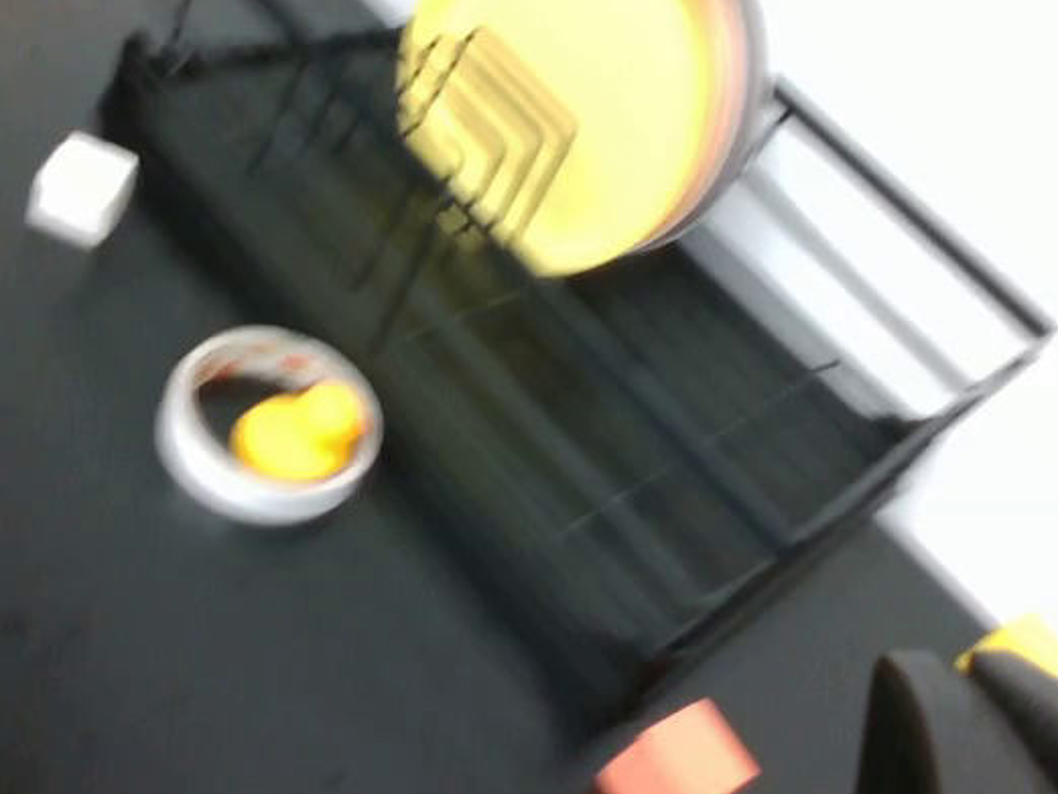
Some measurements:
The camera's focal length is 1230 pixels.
(1) Which one is closer up, the rack at column 622, row 455 or the yellow duck at column 297, row 435?
Solution: the yellow duck
(2) How far does the white cube at column 86, row 181 sit from the yellow duck at column 297, row 435? Round it. Say it as you would aloud.
Solution: sixteen centimetres
(3) How far is the white cube at column 86, row 181 from me, looking through this camera? Round it. Say it as you would aloud.
Solution: fifty-seven centimetres
(4) is the yellow duck at column 297, row 435 thinner than 10 centimetres across
Return a boolean.
Solution: true
